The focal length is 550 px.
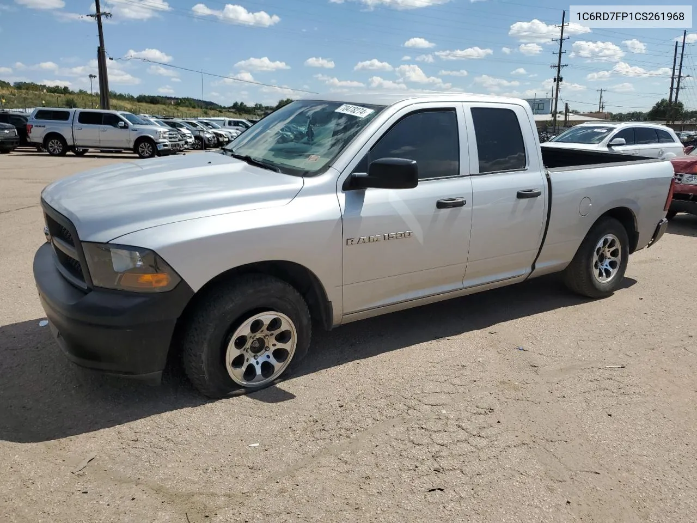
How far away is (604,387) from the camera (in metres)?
3.77

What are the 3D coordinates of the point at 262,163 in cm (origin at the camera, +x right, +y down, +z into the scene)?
(-62, -71, 395)

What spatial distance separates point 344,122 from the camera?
393 cm

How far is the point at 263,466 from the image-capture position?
282 cm

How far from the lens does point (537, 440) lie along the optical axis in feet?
10.2

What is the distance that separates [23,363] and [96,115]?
20.4 m

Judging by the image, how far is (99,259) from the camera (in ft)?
9.55

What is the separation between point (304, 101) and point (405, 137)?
1.15 meters

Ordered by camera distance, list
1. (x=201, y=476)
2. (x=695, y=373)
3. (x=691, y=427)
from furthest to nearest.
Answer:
(x=695, y=373) → (x=691, y=427) → (x=201, y=476)

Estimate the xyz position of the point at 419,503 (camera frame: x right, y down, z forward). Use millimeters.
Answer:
(334, 1146, 2582)

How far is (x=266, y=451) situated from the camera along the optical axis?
294cm

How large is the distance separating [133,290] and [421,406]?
1858mm

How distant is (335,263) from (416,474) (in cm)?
139

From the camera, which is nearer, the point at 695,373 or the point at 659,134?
the point at 695,373

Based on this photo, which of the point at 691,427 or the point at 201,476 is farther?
the point at 691,427

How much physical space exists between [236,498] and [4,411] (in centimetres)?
162

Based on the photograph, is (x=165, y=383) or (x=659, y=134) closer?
(x=165, y=383)

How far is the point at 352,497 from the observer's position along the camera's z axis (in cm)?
262

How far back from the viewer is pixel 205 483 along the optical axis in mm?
2678

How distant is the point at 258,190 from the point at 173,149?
20641 millimetres

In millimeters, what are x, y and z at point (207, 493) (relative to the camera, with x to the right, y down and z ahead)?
(-677, 1109, 2611)

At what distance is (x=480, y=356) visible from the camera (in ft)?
13.8

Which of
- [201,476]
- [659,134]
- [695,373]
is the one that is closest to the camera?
[201,476]
